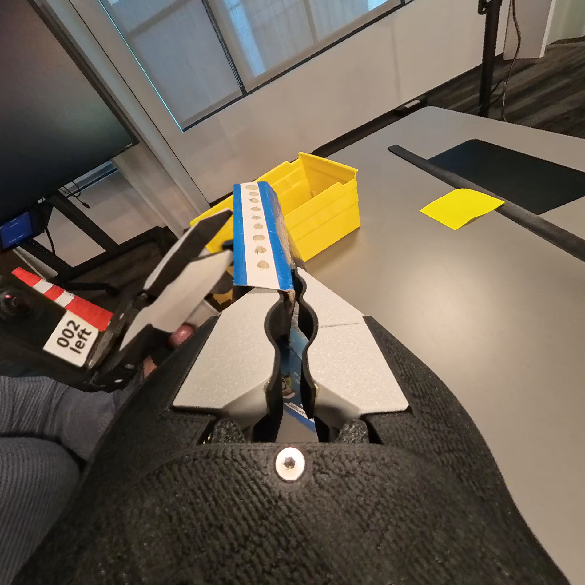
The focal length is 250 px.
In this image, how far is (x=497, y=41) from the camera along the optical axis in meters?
2.36

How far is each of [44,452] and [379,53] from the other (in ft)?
10.85

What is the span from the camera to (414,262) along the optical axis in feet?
1.14

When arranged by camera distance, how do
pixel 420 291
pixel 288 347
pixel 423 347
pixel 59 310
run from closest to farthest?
pixel 288 347
pixel 59 310
pixel 423 347
pixel 420 291

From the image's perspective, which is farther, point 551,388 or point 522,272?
point 522,272

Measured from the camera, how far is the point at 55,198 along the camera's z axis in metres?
1.39

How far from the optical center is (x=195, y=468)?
5.0cm

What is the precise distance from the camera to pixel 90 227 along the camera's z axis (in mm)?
1522

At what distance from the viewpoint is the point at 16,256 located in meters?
2.79

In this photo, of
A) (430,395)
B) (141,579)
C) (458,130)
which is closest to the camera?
(141,579)

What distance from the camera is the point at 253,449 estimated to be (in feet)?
0.17

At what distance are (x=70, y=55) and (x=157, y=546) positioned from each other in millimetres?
1627

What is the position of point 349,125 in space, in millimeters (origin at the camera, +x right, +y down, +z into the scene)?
(608, -1767, 2609)

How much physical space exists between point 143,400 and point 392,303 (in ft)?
1.00

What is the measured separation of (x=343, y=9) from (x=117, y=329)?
3170 millimetres

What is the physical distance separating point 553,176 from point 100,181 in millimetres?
3346

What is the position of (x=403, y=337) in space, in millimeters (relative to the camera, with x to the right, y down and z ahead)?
(128, 52, 284)

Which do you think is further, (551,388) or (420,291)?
(420,291)

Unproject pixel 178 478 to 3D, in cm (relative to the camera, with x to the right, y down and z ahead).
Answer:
(-2.2, 3.6, 4.8)

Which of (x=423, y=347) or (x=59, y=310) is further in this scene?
(x=423, y=347)

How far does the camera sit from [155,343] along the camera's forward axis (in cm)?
15.8

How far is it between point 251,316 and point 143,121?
9.377ft

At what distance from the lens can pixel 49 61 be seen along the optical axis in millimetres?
991
